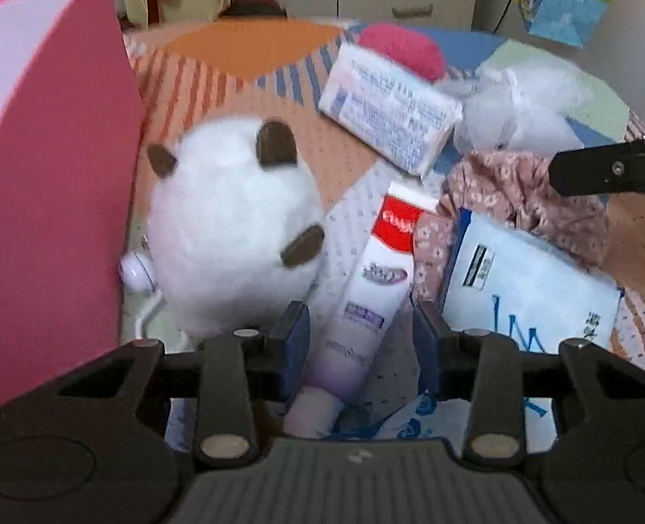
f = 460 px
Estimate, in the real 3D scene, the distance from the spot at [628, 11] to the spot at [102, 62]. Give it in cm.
69.0
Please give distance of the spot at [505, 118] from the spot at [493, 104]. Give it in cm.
1.0
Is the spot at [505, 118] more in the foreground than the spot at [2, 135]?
no
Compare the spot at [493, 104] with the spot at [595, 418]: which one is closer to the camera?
spot at [595, 418]
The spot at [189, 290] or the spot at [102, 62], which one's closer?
spot at [189, 290]
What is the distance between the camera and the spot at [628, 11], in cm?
49.2
